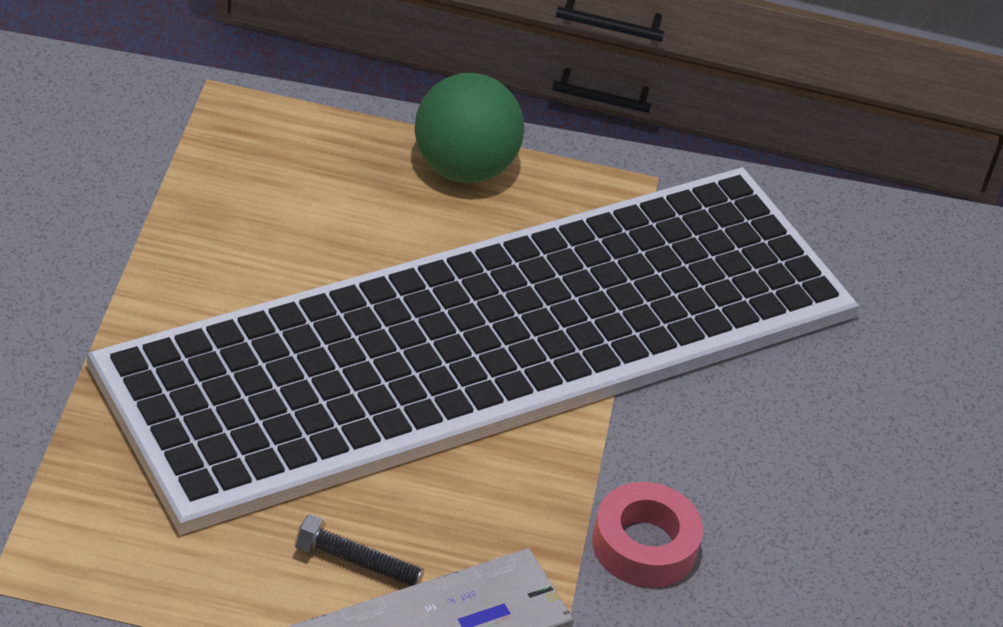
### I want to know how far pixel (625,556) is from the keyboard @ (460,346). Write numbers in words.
seventeen centimetres

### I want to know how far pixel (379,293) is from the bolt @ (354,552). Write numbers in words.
nineteen centimetres

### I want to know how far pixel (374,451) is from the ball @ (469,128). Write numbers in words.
twenty-three centimetres

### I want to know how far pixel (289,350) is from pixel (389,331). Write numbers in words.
six centimetres

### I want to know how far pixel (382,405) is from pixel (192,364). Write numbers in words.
eleven centimetres

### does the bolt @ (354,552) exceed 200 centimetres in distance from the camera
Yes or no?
no

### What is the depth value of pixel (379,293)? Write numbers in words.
one hundred thirty-five centimetres

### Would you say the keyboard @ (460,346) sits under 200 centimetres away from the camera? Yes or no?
yes

